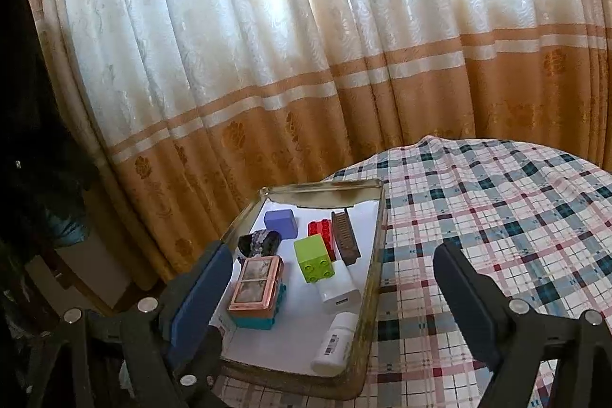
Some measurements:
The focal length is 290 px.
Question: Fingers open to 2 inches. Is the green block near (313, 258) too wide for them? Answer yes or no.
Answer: No.

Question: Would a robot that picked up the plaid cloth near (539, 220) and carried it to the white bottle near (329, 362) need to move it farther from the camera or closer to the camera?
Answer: Closer.

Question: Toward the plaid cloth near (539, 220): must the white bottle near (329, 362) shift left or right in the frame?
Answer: Right.

